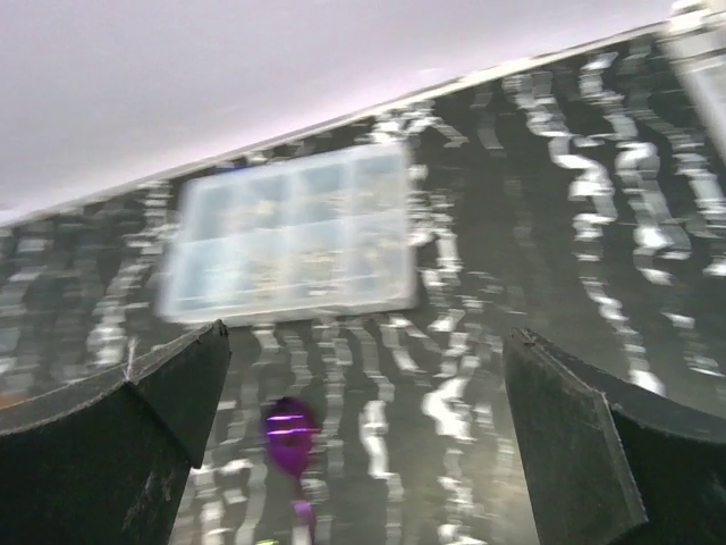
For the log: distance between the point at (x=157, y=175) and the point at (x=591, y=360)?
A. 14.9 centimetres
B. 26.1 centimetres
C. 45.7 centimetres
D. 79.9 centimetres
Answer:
C
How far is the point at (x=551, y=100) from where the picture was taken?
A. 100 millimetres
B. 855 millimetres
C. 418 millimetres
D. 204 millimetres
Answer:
C
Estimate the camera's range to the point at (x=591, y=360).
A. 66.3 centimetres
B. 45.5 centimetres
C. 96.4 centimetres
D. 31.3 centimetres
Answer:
D
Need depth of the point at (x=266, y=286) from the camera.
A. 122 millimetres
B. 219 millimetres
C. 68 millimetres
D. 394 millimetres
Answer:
D
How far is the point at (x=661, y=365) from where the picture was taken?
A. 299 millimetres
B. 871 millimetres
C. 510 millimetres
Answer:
A
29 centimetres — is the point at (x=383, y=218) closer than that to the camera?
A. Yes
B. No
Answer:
B
